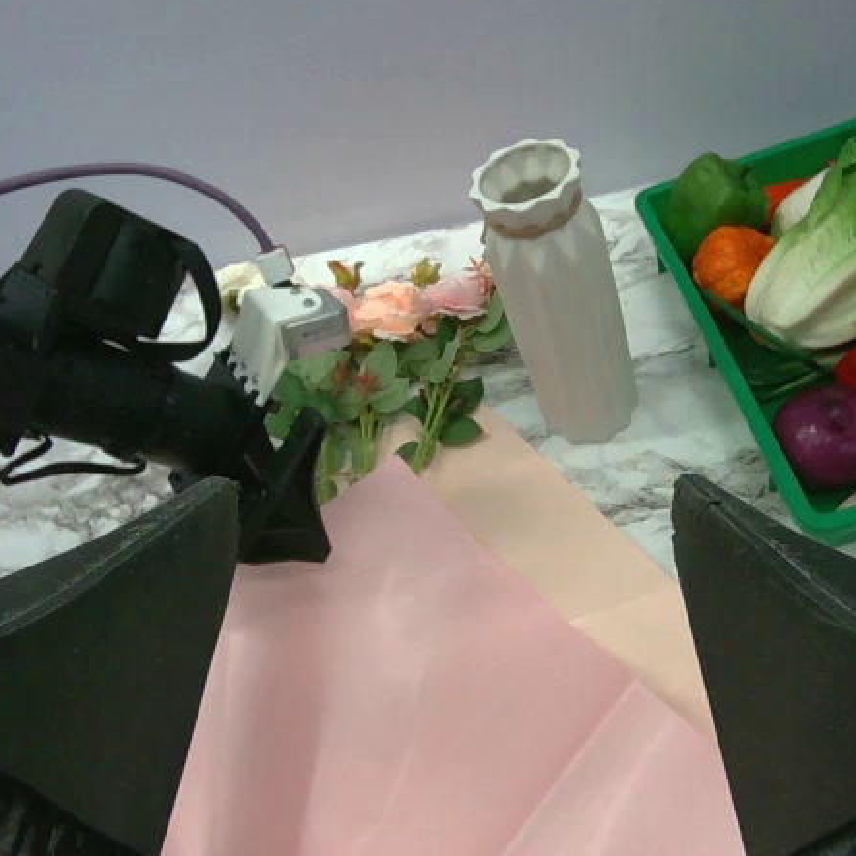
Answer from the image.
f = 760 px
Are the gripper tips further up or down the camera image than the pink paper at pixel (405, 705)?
In the camera image, the gripper tips appear further up.
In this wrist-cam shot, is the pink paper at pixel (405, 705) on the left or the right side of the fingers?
Pretty sure it's left.
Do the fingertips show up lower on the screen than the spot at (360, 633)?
No.
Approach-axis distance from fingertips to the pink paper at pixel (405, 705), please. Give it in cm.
That'd be 9.3cm.
